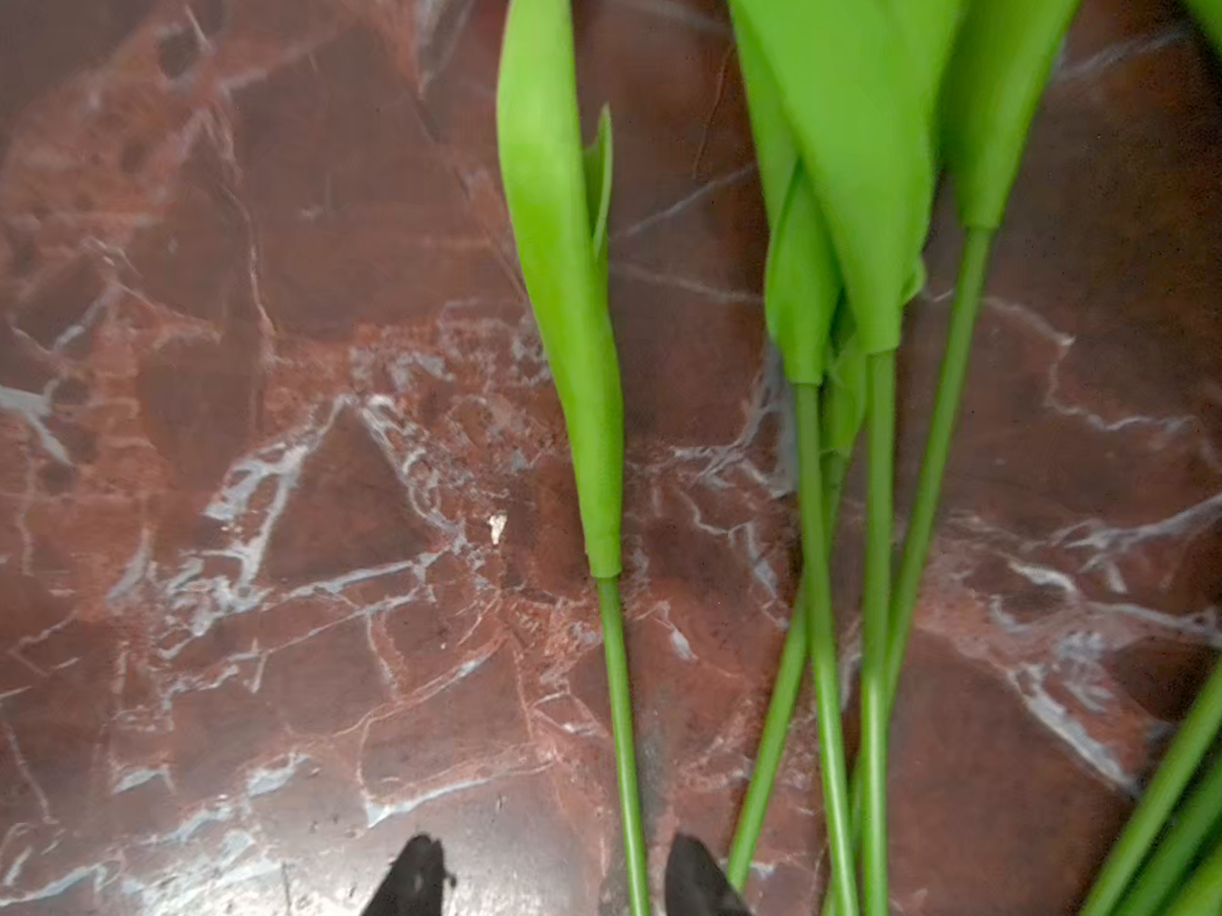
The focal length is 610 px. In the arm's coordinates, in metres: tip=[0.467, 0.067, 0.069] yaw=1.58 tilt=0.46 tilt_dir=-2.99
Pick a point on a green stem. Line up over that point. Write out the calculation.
Green stem: pixel (608, 581)
Where the gripper would land: (556, 728)
Offset right in the image ≈ 0.013 m
Offset up in the image ≈ 0.035 m
Image right, in the arm's axes = (cos(yaw), sin(yaw)) = (cos(1.58), sin(1.58)) = (-0.009, 1.000)
Image up, in the arm's axes = (-sin(yaw), cos(yaw)) = (-1.000, -0.009)
Move = offset right × image right + offset up × image up = 0.013 × (-0.009, 1.000) + 0.035 × (-1.000, -0.009) = (-0.035, 0.013) m
Goal = tip + move = (0.467, 0.067) + (-0.035, 0.013) = (0.432, 0.080) m
Distance to move = √((-0.035)² + 0.013²) = 0.037 m
Lined up to begin with (within 0.02 m)? 0.037 ≥ 0.02, so no
